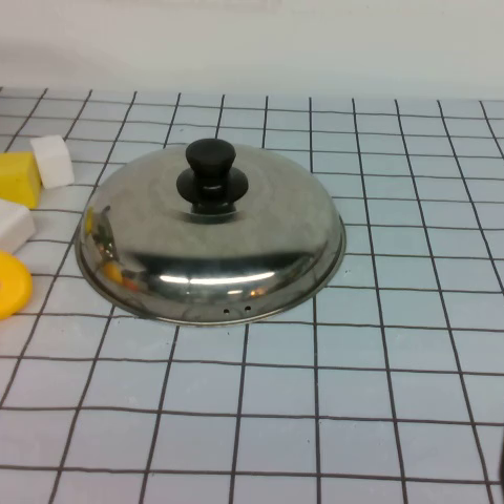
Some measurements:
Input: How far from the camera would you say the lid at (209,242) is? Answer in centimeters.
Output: The depth is 45.6 centimeters.
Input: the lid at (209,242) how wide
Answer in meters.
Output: Maybe 0.137 meters.
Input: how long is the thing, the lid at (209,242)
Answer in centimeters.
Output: Approximately 20.4 centimeters.
